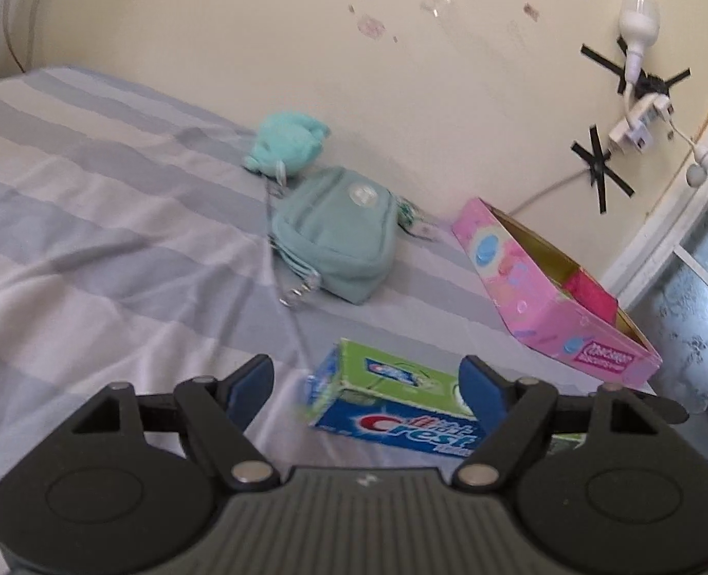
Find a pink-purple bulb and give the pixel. I don't see a pink-purple bulb.
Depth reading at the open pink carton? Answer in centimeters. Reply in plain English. The open pink carton sits about 39.3 centimeters away.
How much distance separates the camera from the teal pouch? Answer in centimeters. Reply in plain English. Somewhere near 27.1 centimeters.
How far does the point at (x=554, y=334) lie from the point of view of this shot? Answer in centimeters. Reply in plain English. It's 38.1 centimeters away.
